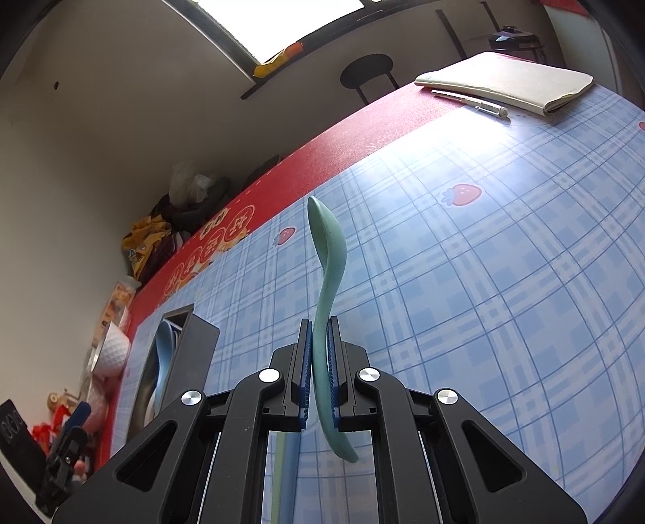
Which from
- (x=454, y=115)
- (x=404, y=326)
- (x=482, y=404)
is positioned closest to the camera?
(x=482, y=404)

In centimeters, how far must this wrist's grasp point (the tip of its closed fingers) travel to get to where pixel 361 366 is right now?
4.6

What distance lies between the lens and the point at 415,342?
0.390ft

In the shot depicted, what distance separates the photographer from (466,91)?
210mm

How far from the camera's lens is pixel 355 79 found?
2.682 feet

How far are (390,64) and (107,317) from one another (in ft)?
4.721

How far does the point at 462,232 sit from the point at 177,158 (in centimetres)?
133.8

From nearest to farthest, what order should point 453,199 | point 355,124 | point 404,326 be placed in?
1. point 404,326
2. point 453,199
3. point 355,124

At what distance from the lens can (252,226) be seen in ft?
1.139

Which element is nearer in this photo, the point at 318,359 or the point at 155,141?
the point at 318,359

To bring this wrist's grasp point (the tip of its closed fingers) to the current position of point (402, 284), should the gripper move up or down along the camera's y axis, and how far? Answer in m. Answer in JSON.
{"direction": "up", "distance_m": 0.027}

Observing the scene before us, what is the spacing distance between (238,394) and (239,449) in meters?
0.022

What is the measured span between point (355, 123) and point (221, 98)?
909 mm

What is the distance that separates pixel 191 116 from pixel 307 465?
4.309 ft

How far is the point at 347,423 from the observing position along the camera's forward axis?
0.066 meters

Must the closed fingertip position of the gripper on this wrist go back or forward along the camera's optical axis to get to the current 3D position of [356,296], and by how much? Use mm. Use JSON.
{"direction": "forward", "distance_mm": 32}

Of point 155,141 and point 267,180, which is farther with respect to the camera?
point 155,141

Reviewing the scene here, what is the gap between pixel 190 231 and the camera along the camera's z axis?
97.5 cm

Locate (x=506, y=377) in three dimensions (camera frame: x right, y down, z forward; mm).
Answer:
(83, 48, 79)

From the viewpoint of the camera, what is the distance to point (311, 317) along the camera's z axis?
0.175 m

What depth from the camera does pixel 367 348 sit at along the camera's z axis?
134 millimetres

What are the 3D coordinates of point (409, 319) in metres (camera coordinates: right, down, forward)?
(0.050, 0.028, 0.129)

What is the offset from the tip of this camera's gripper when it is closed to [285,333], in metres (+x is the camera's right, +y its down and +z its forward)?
(-0.026, 0.012, 0.052)

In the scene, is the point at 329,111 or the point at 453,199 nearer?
the point at 453,199

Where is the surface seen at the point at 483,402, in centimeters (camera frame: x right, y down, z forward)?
(7.3, 5.9, 8.0)

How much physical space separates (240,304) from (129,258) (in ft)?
3.323

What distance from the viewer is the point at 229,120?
967mm
